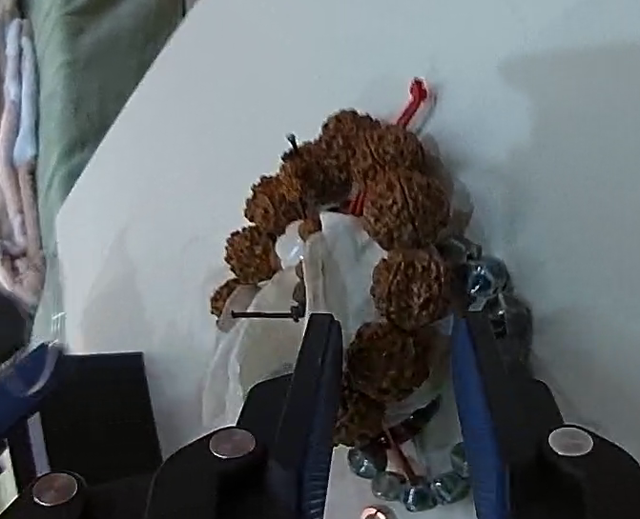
(1) What depth would a depth sensor at the camera report for the point at (85, 386)? In metres, please.
Solution: about 0.27 meters
(2) Given the point at (403, 336) and the point at (633, 400), return the one farther from the camera.
Solution: the point at (403, 336)
(3) What is the distance between the camera and the point at (485, 13)? In metres, please.
Solution: about 0.13 meters
(4) By how much does the camera's distance to the point at (106, 200) exceed its distance to the point at (259, 462)? In metres, please.
Solution: about 0.25 meters
(5) How far is the point at (0, 300) from where the picture was taken? In metres, please.
Solution: about 0.16 meters
(6) What's the distance between the point at (85, 386) and the point at (633, 400)? In metres, please.
Solution: about 0.24 meters
(7) Distance between the point at (0, 300) and the point at (485, 13) please
In metres, please.
Solution: about 0.16 meters
